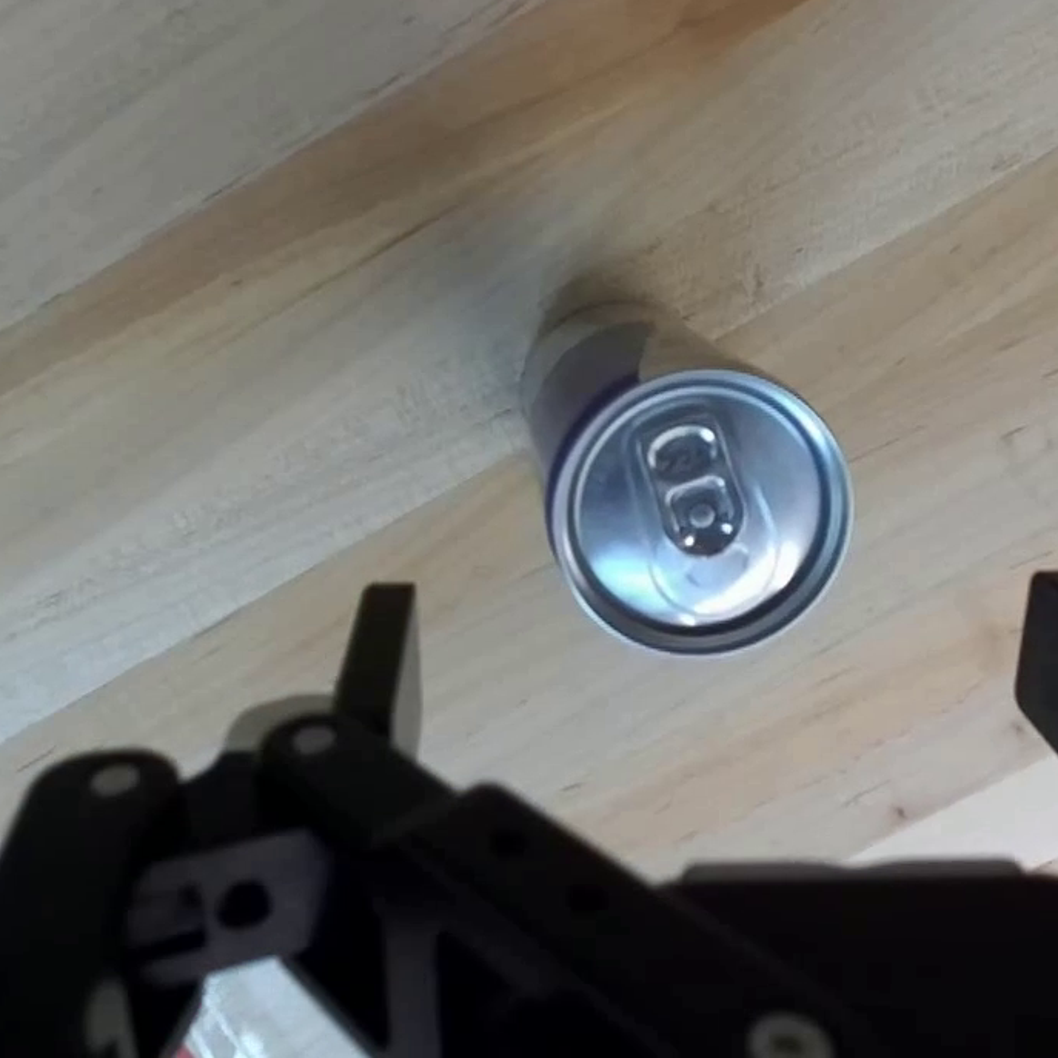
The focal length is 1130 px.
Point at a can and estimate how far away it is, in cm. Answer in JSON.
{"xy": [692, 467], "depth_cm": 18.9}
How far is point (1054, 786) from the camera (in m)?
0.35
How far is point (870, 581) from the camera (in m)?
0.33
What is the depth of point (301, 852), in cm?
11.4
